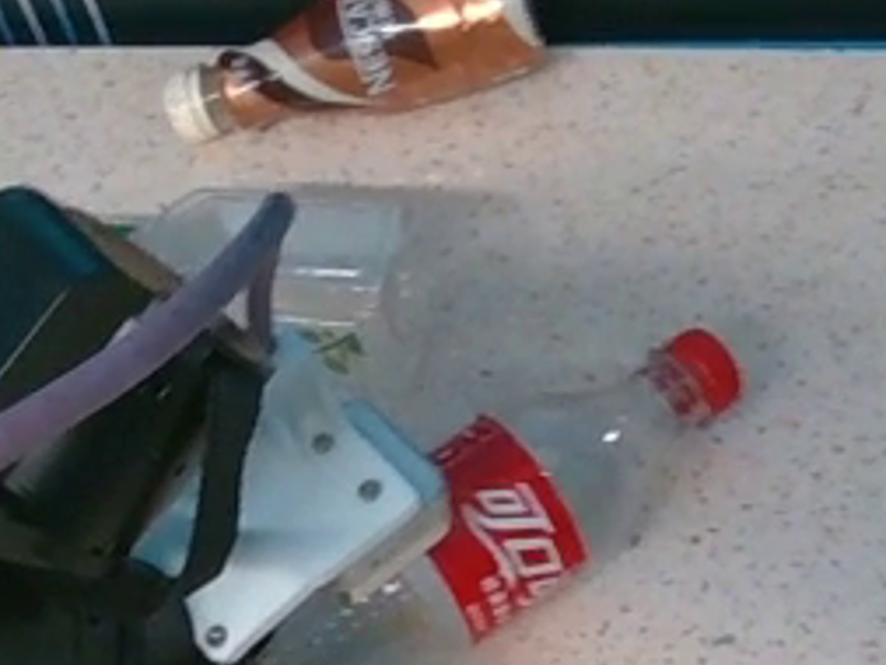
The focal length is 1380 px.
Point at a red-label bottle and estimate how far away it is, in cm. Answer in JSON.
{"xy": [513, 523], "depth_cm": 42.4}
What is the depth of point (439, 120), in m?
0.605
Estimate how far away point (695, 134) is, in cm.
57.0
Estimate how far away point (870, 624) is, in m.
0.438
